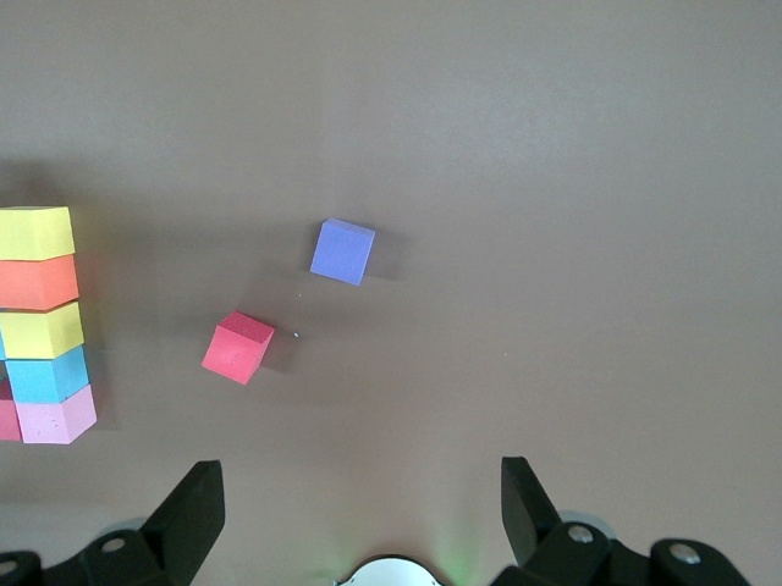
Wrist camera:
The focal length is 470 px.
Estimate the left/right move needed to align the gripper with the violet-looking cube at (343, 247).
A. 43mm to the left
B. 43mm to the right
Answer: A.
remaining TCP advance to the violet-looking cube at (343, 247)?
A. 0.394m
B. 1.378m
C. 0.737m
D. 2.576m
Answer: A.
